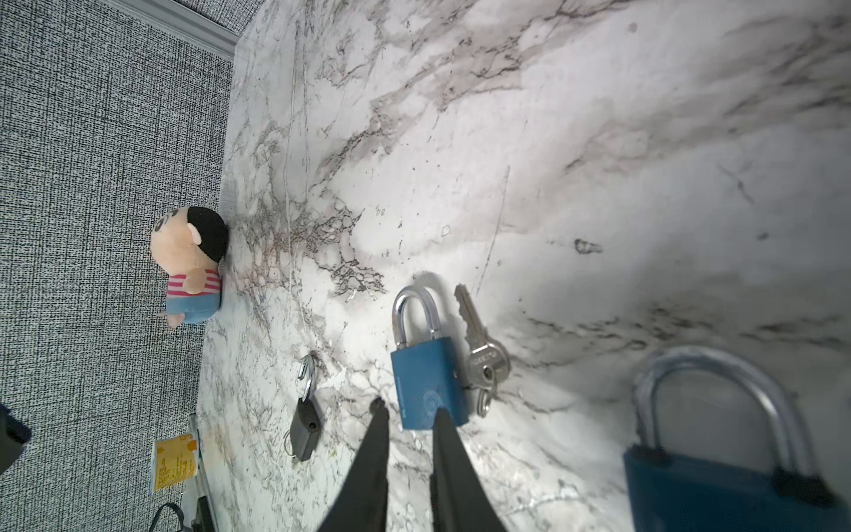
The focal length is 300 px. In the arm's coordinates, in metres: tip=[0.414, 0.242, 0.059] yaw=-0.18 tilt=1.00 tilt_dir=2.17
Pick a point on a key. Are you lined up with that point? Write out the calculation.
Key: at (481, 350)
Going straight down, the gripper lands at: (488, 396)
Gap right in the image ≈ -0.001 m
Gap up in the image ≈ 0.018 m
Image right, in the arm's axes = (cos(yaw), sin(yaw)) = (cos(-0.18), sin(-0.18)) = (0.984, -0.179)
Image up, in the arm's axes = (-sin(yaw), cos(yaw)) = (0.179, 0.984)
Move = gap right × image right + gap up × image up = -0.001 × (0.984, -0.179) + 0.018 × (0.179, 0.984) = (0.002, 0.018) m
New position = tip + move = (0.414, 0.242) + (0.002, 0.018) = (0.416, 0.260) m
Distance to move = √(0.002² + 0.018²) = 0.018 m
Lined up (within 0.02 m)? 0.018 < 0.02, so yes
